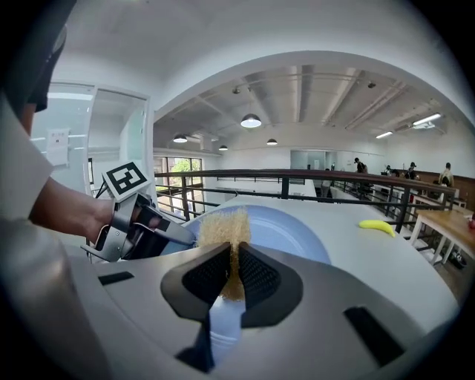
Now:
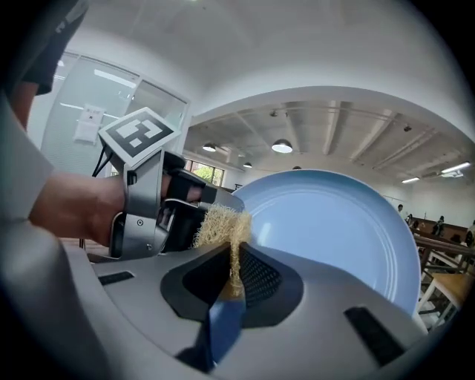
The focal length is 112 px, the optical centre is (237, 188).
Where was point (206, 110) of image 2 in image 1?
[167, 101]
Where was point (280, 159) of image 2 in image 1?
[253, 135]
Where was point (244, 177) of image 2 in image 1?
[223, 161]
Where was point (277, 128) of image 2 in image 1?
[243, 104]
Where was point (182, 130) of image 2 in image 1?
[148, 129]
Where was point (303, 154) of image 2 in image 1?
[275, 126]
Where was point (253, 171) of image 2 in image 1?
[230, 152]
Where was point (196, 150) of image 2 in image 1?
[167, 144]
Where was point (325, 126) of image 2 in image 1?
[291, 94]
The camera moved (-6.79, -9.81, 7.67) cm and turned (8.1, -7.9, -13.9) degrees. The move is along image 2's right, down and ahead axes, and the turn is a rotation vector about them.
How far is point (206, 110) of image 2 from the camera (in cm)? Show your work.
Same point in image 1: (167, 101)
Lens distortion: too large to triangulate
Depth by eye ≈ 165.9 cm
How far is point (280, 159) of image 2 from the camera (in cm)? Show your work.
Same point in image 1: (253, 135)
Lens distortion: small
Without the rotation = (253, 135) rotated by (-8.1, 7.9, 13.9) degrees = (278, 159)
Disparity in x = 278 - 280 = -2 px, too small to triangulate
Depth by eye ≈ 642.4 cm
